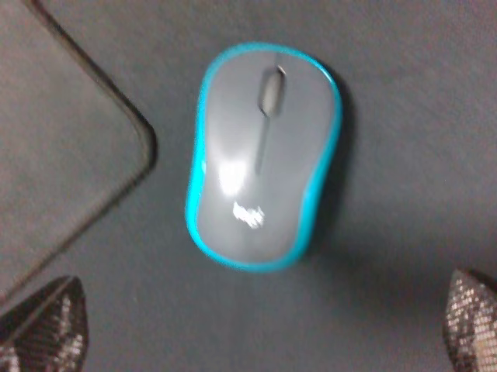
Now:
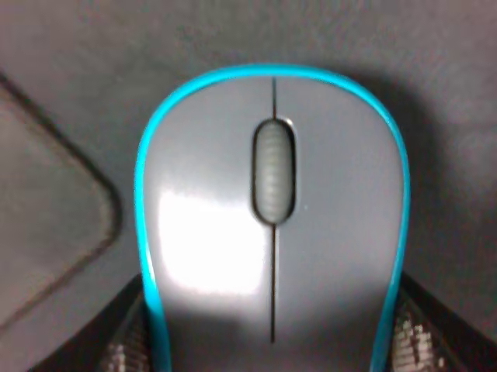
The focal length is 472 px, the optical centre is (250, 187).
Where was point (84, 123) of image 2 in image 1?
[135, 83]
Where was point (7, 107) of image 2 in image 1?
[86, 71]
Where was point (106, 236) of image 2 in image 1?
[147, 166]
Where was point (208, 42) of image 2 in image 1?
[218, 25]
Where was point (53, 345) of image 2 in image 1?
[104, 256]
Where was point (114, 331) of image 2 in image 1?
on the gripper
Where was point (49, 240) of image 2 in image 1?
[107, 169]
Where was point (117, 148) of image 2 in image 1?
[157, 100]
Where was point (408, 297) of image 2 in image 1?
on the gripper
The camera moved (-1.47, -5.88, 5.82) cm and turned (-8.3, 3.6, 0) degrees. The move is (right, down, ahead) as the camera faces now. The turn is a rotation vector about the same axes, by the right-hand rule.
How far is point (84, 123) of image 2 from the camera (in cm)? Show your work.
In image 1: (135, 83)
Lens distortion: small
With the camera's turn undone = (135, 83) rotated by (8.3, -3.6, 0) degrees = (97, 6)
Disparity in y = 6 - 123 = -117 px
Pixels from centre = 6 - 187 = -181 px
Depth = (focal length * move down - pixels from centre * move ahead) / disparity = (472 * (-5.88) - (-181) * 5.82) / (-117) = (-2775.36 - (-1053.42)) / (-117) = -1721.94 / (-117) = 14.7 cm
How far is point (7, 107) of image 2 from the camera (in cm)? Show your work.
In image 1: (86, 71)
Lens distortion: small
With the camera's turn undone = (86, 71) rotated by (8.3, -3.6, 0) degrees = (43, -9)
Disparity in y = -9 - 107 = -116 px
Pixels from centre = -9 - 187 = -196 px
Depth = (focal length * move down - pixels from centre * move ahead) / disparity = (472 * (-5.88) - (-196) * 5.82) / (-116) = (-2775.36 - (-1140.72)) / (-116) = -1634.64 / (-116) = 14.1 cm
